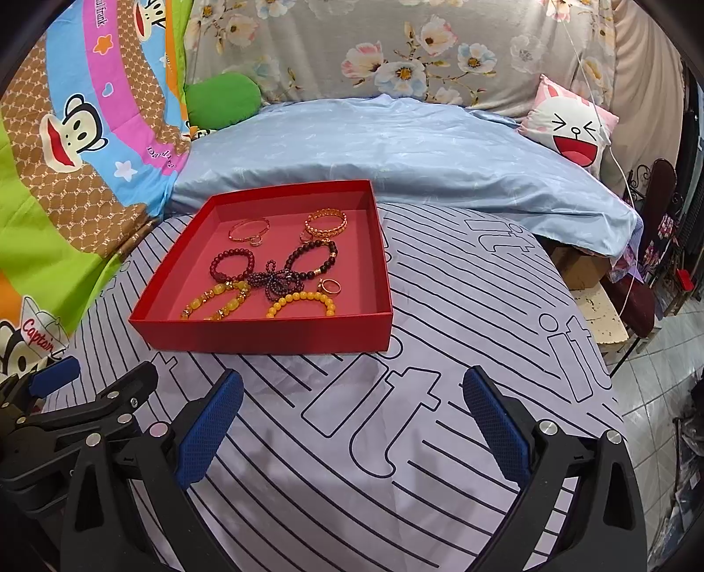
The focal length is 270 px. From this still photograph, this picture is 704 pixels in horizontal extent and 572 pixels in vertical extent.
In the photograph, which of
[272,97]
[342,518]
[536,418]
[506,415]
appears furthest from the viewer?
[272,97]

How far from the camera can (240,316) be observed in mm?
255

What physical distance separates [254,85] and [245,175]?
0.832 m

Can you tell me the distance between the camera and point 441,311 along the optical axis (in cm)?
25.2

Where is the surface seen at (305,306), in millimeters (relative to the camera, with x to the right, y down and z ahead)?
(-47, 10, 261)

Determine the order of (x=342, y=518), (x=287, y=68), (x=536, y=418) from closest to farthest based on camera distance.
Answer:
(x=342, y=518) → (x=536, y=418) → (x=287, y=68)

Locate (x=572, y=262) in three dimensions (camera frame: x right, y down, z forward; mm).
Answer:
(511, -79, 481)

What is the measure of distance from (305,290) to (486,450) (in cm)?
22.2

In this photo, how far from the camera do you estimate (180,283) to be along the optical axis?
28.1 cm

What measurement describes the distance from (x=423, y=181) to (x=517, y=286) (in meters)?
0.266

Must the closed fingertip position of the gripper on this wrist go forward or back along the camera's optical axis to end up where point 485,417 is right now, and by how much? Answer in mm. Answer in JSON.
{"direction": "back", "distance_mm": 47}

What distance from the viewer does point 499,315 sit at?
0.244 m

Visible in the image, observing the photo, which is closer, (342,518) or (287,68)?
(342,518)

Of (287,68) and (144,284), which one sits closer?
(144,284)

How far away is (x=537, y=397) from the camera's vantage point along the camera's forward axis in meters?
0.181

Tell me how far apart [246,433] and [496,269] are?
308 mm

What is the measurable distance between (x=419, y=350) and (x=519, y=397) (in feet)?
0.321

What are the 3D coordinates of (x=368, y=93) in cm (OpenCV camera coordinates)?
(6.5, -87.9, 94.1)

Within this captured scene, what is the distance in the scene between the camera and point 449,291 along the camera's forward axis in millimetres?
269

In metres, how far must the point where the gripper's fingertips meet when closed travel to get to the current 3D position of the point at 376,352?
0.097

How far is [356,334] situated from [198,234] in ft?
0.879

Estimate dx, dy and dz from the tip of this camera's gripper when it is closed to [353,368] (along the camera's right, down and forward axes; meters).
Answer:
(-0.001, 0.022, 0.086)

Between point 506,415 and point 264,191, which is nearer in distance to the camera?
point 506,415

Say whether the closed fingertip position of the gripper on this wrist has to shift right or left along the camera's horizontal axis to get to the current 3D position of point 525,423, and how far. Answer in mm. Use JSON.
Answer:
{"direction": "right", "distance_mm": 50}

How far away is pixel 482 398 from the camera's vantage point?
0.085 meters

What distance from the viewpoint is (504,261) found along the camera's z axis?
11.90 inches

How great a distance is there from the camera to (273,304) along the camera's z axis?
0.843 ft
